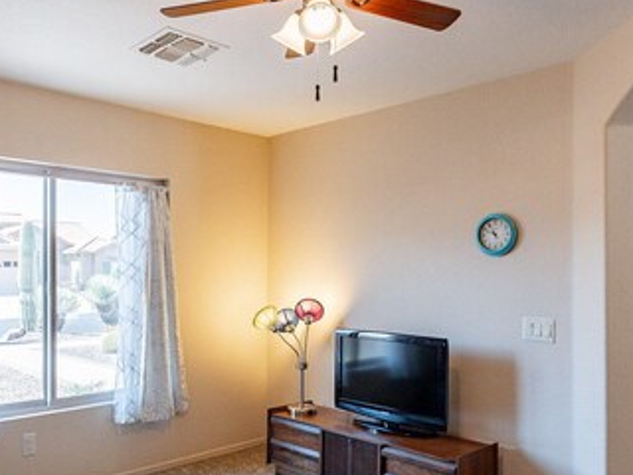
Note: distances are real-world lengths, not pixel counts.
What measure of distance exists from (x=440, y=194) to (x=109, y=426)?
265 cm

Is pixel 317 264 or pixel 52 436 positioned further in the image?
pixel 317 264

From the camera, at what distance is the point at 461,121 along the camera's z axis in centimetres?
369

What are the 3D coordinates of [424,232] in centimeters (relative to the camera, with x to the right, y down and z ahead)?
(68, -2, 383)

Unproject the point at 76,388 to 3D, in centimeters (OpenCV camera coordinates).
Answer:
(-160, 101, 363)

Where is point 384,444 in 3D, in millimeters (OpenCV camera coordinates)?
(387, 1207, 3335)

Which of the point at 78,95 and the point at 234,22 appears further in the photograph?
the point at 78,95

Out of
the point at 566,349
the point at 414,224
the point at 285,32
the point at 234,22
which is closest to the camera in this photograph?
the point at 285,32

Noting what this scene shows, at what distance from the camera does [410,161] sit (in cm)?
393

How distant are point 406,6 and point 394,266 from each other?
2.15 m

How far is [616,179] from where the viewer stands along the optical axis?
117 inches

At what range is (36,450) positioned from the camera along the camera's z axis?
331 cm

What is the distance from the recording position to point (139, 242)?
3.89 m

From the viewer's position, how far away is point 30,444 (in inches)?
129

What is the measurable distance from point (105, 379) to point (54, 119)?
174cm

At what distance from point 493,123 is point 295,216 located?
165 centimetres

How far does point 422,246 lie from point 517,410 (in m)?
1.14

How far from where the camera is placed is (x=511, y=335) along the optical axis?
341 centimetres

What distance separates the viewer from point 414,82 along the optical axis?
11.7ft

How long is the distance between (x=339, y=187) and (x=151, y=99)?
57.8 inches

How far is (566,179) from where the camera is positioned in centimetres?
325

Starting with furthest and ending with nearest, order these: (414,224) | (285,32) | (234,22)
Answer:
1. (414,224)
2. (234,22)
3. (285,32)

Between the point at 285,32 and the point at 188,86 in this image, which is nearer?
the point at 285,32
